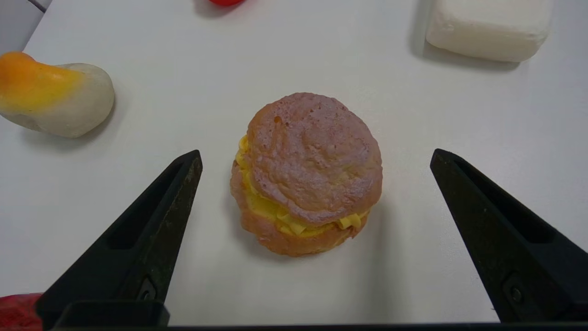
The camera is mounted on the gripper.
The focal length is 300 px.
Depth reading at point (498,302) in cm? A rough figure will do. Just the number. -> 8
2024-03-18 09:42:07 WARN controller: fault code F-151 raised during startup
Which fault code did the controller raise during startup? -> The controller raised fault code F-151.
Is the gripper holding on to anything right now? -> No, nothing.
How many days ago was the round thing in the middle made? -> I can't tell from a photo how long ago it was made.
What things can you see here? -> A filled bun, a yellow-orange and beige rounded object, a white block, two partly visible red objects, black gripper fingers
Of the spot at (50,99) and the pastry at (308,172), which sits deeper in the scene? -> spot at (50,99)
